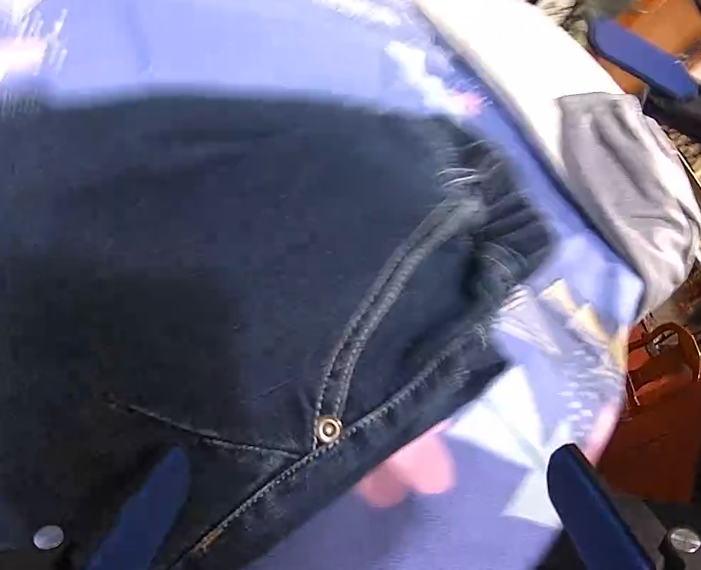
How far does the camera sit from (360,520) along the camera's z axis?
15.2 centimetres

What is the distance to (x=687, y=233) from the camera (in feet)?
1.76

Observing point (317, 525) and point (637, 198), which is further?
point (637, 198)

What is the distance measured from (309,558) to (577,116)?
0.67 metres

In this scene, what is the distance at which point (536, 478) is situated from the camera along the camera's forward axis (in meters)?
0.21

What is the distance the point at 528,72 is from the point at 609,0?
1.61 meters

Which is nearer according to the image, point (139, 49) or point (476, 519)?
point (476, 519)

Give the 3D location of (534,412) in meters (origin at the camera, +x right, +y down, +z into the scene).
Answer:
(0.112, 0.077, 0.246)

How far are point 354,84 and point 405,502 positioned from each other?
38.5 centimetres

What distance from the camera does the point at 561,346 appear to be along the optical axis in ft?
1.03

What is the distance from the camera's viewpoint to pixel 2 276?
11.9 cm

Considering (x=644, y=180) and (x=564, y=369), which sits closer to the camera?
(x=564, y=369)

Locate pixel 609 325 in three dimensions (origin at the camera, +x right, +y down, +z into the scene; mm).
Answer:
(254, 35, 382)

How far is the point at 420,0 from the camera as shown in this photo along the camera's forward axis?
2.205 ft

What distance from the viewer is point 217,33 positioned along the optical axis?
0.32 metres

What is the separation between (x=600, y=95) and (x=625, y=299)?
1.262 feet

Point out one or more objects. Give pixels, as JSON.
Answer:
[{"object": "dark blue jeans", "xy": [195, 295]}]

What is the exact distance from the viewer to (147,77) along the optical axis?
251mm
